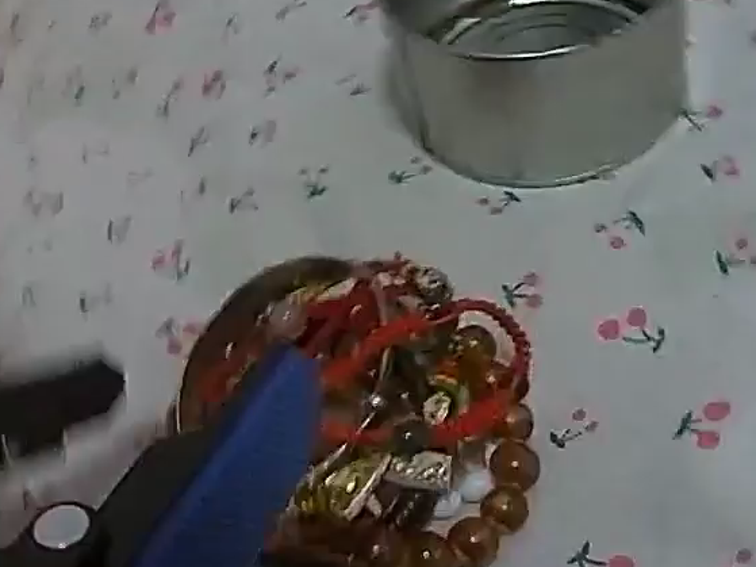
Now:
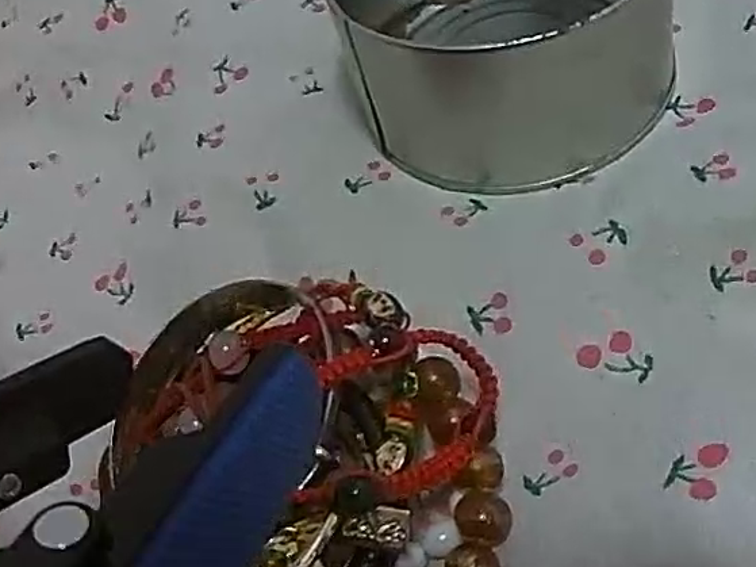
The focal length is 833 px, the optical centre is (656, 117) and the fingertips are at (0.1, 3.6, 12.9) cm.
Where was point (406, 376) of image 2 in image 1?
[451, 340]
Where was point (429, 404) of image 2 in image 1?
[469, 365]
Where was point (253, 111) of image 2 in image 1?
[301, 110]
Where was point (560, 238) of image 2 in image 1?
[585, 227]
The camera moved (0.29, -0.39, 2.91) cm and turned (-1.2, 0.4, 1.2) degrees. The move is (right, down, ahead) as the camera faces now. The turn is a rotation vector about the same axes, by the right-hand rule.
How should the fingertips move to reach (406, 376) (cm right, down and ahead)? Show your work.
In image 1: (451, 340)
Lens distortion: too large to triangulate
Depth by eye: about 17.0 cm
Right of the camera: about -5.5 cm
Down from the camera: about 5.7 cm
From the fingertips = (right, down, depth) - fingertips = (-5.5, 5.7, 17.0) - (0.1, 3.6, 12.9) = (-5.6, 2.1, 4.1) cm
Between the fingers? no
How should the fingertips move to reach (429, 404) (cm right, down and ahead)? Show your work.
In image 1: (469, 365)
Lens distortion: too large to triangulate
Depth by eye: about 16.8 cm
Right of the camera: about -4.9 cm
Down from the camera: about 6.2 cm
From the fingertips = (right, down, depth) - fingertips = (-4.9, 6.2, 16.8) - (0.1, 3.6, 12.9) = (-5.0, 2.6, 3.9) cm
Between the fingers? no
